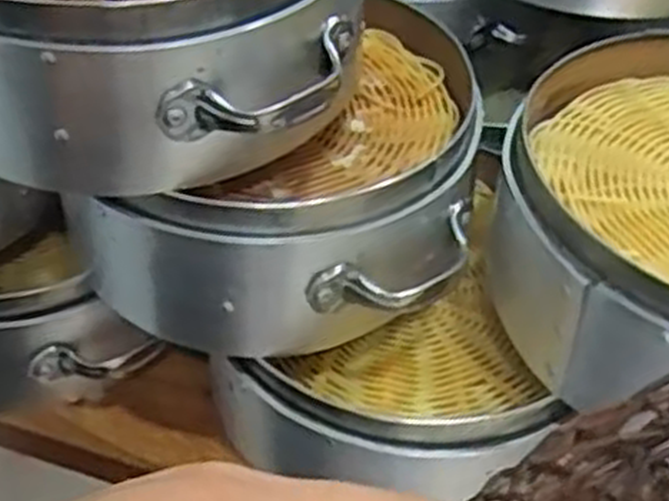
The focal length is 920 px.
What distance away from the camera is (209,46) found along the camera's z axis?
12.13 inches

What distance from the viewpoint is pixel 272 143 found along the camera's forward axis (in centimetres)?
34.2

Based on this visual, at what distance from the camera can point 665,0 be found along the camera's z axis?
46.6cm

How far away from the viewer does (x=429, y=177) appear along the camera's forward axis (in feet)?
1.23

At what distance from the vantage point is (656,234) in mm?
378

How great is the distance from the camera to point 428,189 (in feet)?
1.23

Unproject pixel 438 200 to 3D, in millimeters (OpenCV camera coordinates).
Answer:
(42, -21, 382)

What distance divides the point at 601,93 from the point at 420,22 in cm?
9.4

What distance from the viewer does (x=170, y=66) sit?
0.31 m

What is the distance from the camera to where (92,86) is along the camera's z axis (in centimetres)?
30.5

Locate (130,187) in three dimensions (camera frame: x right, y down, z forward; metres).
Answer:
(-0.076, -0.024, 0.339)

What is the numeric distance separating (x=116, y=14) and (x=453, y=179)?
15.7 cm

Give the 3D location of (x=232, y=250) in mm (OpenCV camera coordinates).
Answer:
(-40, -1, 354)

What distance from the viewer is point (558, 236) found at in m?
0.36
